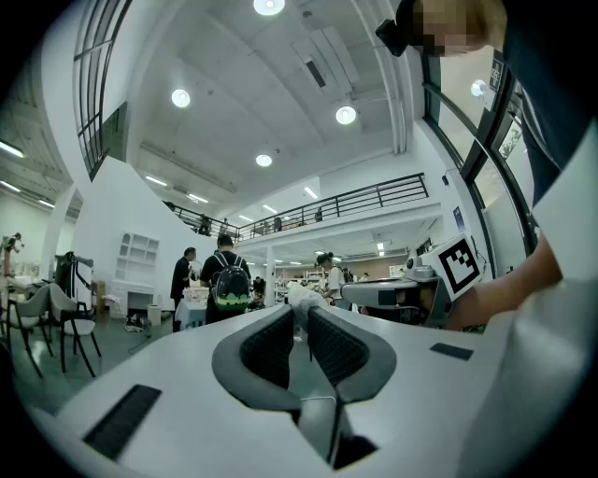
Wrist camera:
Query: Depth estimate for the spot at (351, 114), please. Give it in metres.
Result: 3.92 m
Query: The spot at (271, 282) is how far from the camera, in metres?
Result: 6.34 m
Query: How far does the camera sit from the spot at (261, 174), in metres?
Result: 8.20 m
Query: How far into the scene is the spot at (271, 119), counting from the camera, in metres?
Result: 5.05 m
Query: Depth reading at the spot at (181, 157), in metres?
Result: 5.88 m
Query: What's the spatial distance between the spot at (294, 265) and the spot at (261, 174), in metres?
Result: 6.98 m
